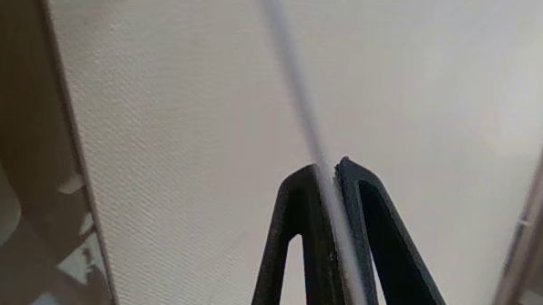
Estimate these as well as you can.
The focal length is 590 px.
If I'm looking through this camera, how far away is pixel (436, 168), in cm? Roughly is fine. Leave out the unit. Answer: 51
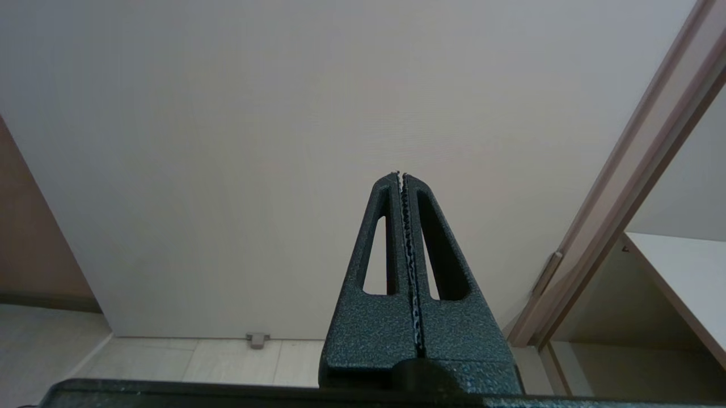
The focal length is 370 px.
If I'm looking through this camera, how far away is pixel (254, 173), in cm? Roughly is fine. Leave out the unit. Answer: 58
